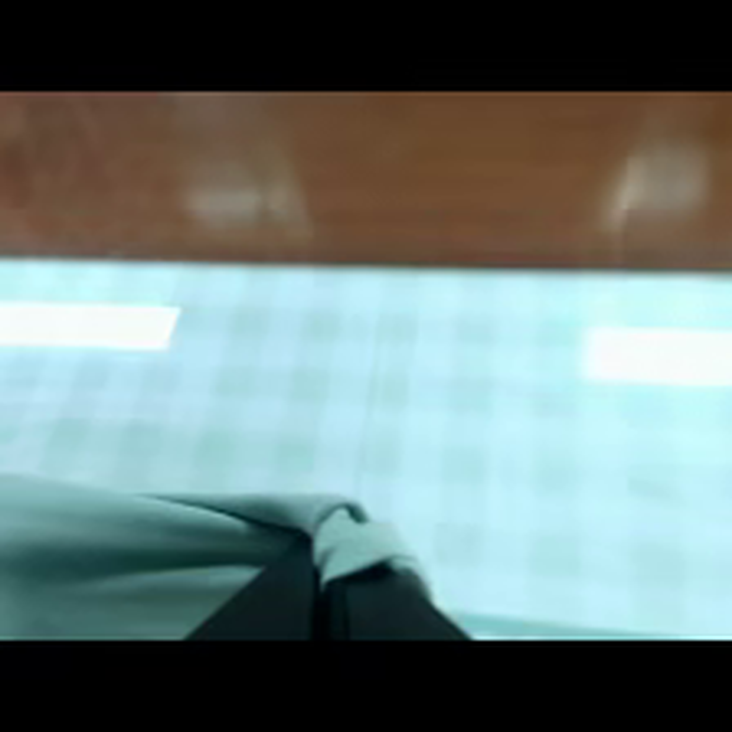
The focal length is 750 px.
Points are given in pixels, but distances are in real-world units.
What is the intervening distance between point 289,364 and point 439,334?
0.500ft

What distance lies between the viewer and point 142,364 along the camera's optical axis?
775 mm

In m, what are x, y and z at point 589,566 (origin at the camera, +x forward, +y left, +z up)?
(0.599, -0.217, -0.128)

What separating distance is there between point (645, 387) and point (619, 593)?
199mm

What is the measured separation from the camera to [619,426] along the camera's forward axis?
2.168ft

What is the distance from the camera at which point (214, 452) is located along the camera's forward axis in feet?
2.328

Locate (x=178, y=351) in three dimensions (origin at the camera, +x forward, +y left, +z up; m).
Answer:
(0.776, 0.145, 0.057)

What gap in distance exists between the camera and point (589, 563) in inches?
23.65

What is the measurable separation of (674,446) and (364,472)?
0.876 ft

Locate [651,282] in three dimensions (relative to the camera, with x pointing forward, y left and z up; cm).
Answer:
(74.0, -32.9, 12.2)

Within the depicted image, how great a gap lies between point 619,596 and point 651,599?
24 mm

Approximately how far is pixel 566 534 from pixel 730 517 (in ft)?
0.419

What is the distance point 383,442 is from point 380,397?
50 mm

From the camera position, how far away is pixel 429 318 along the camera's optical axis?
0.757 m

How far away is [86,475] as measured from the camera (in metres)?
0.720

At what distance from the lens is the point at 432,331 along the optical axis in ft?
2.454

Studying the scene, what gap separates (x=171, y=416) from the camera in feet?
2.423

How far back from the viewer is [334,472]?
679mm
